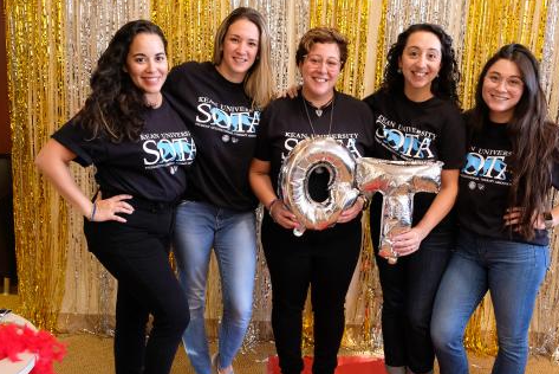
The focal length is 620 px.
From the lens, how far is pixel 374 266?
3.00m

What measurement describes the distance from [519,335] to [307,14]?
5.24 ft

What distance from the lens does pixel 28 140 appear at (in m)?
2.91

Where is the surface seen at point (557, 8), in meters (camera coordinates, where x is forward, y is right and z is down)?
(2.73, 1.23, -0.79)

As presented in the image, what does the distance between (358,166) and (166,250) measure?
0.72 metres

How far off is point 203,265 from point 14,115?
128 cm

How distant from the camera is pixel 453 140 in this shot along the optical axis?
6.83ft

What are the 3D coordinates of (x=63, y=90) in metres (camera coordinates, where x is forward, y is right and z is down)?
(2.84, -0.99, -0.44)

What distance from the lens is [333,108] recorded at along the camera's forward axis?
213cm

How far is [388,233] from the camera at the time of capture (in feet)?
6.86

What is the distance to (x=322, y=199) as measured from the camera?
2140 millimetres

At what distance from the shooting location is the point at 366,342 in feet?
10.1

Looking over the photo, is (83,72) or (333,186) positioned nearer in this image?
(333,186)

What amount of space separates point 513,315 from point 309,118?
983 millimetres

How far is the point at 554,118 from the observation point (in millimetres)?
2822

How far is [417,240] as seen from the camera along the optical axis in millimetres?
2098

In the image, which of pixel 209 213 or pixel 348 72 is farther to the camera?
pixel 348 72

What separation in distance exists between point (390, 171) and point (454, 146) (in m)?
0.25

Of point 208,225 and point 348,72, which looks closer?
point 208,225

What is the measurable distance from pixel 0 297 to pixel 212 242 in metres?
1.95

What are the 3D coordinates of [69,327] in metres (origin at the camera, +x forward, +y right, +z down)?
(3.14, -1.07, 0.71)
